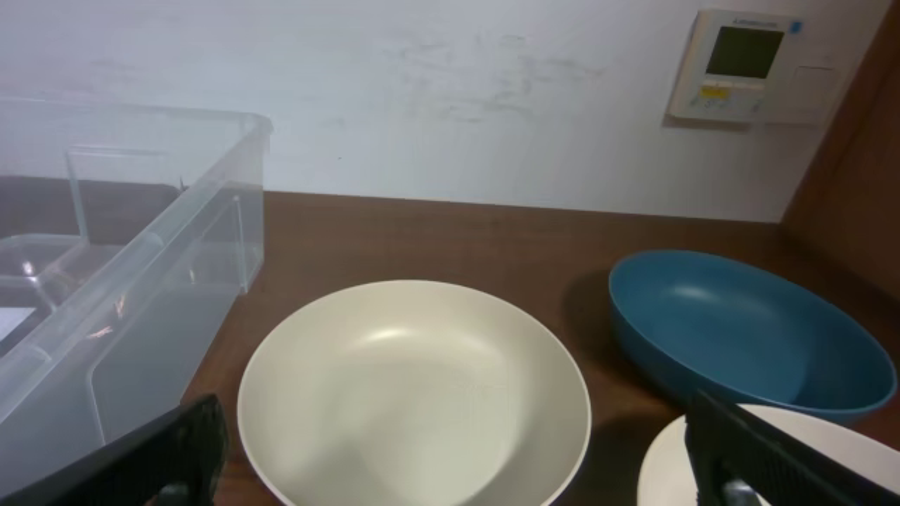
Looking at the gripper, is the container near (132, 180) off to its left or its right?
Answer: left
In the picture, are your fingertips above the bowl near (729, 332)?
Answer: no
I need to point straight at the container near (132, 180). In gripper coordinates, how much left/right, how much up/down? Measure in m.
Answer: left: 0.290 metres / down: 0.042 metres
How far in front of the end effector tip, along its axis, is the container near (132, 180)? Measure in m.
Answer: 0.331 metres
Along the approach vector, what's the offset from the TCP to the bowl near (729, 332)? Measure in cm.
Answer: 28.1 centimetres
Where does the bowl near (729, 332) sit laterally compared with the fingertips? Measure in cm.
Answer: right: 26.1 centimetres
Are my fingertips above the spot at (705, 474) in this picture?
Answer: yes
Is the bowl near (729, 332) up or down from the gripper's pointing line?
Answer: down
